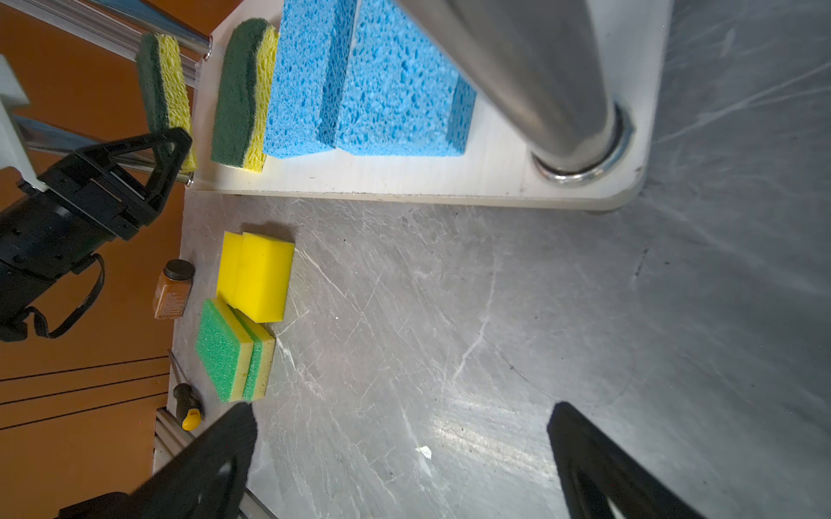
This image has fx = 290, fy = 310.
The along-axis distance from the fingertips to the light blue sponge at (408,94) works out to 3.3 inches.
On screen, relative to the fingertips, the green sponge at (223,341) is higher.
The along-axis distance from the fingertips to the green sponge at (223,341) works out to 7.6 inches.
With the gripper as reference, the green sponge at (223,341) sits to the left.
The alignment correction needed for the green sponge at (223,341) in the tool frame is 8.0 inches left and 5.8 inches down.
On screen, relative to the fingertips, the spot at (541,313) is higher.
